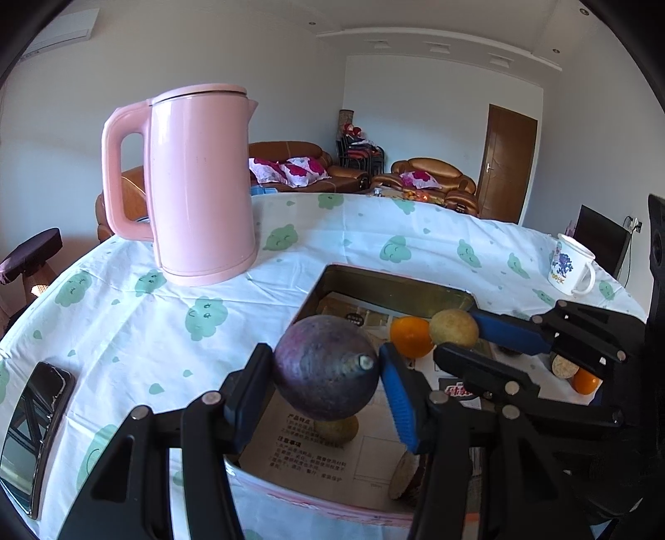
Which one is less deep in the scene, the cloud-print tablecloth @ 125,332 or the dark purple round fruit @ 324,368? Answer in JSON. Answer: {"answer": "dark purple round fruit"}
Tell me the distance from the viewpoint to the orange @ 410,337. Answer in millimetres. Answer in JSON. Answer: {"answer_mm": 190}
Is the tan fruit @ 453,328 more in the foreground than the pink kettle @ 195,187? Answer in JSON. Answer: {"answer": true}
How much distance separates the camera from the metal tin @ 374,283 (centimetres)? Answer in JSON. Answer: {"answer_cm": 24.5}
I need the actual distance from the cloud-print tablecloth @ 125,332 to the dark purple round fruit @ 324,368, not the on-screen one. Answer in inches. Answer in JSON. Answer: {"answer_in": 8.8}
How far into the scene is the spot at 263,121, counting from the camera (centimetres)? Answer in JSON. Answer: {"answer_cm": 263.6}
